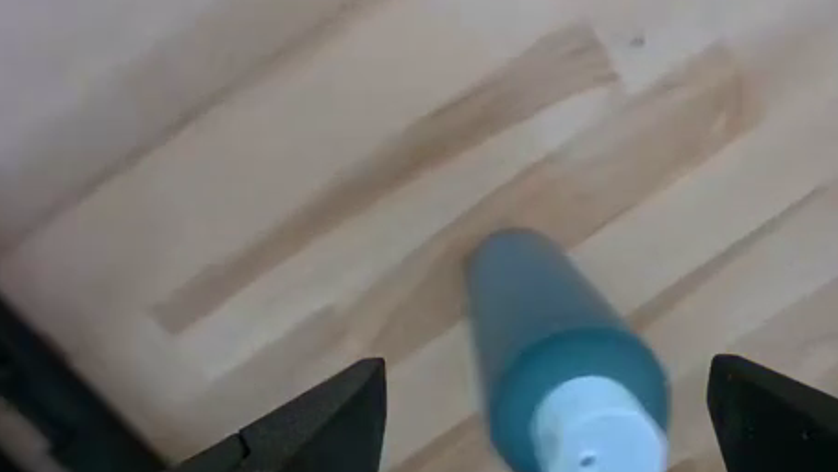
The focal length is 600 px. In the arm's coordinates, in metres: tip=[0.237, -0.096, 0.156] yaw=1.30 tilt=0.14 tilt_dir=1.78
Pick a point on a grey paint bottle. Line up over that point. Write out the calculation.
Grey paint bottle: pixel (573, 378)
Going straight down, the gripper lands at: (472, 211)
Offset right in the picture ≈ 0.013 m
Offset up in the picture ≈ -0.016 m
Picture right, in the arm's axes = (cos(yaw), sin(yaw)) = (cos(1.30), sin(1.30)) = (0.267, 0.964)
Picture up, in the arm's axes = (-sin(yaw), cos(yaw)) = (-0.964, 0.267)
Move = offset right · picture right + offset up · picture up = 0.013 · (0.267, 0.964) + (-0.016) · (-0.964, 0.267) = (0.019, 0.008) m
New position = tip + move = (0.237, -0.096) + (0.019, 0.008) = (0.256, -0.088) m
Length of the move = √(0.019² + 0.008²) = 0.021 m
Lined up to begin with (within 0.02 m)? 0.021 ≥ 0.02, so no
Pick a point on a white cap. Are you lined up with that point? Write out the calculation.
White cap: pixel (597, 436)
Going straight down, the gripper lands at: (472, 211)
Offset right in the picture ≈ 0.015 m
Offset up in the picture ≈ -0.023 m
Picture right, in the arm's axes = (cos(yaw), sin(yaw)) = (cos(1.30), sin(1.30)) = (0.267, 0.964)
Picture up, in the arm's axes = (-sin(yaw), cos(yaw)) = (-0.964, 0.267)
Move = offset right · picture right + offset up · picture up = 0.015 · (0.267, 0.964) + (-0.023) · (-0.964, 0.267) = (0.026, 0.008) m
New position = tip + move = (0.237, -0.096) + (0.026, 0.008) = (0.263, -0.088) m
Length of the move = √(0.026² + 0.008²) = 0.027 m
Lined up (within 0.02 m)? 0.027 ≥ 0.02, so no
